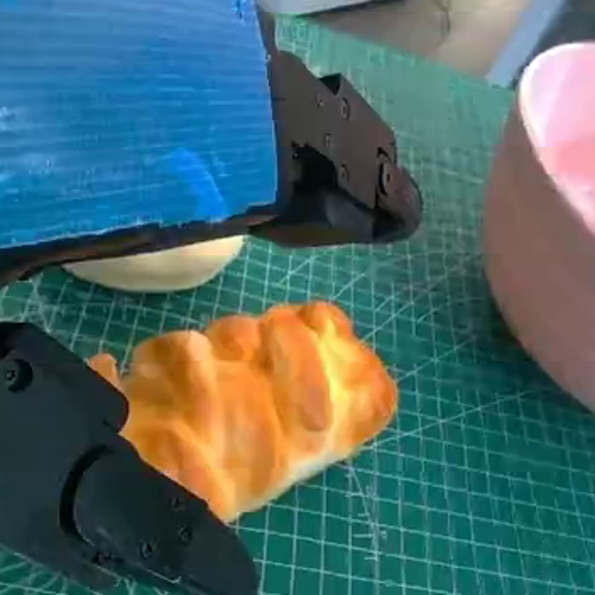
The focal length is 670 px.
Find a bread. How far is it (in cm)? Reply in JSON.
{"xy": [245, 406], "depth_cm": 19.4}
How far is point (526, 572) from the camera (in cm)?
23.6
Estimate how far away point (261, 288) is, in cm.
27.9
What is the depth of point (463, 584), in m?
0.227
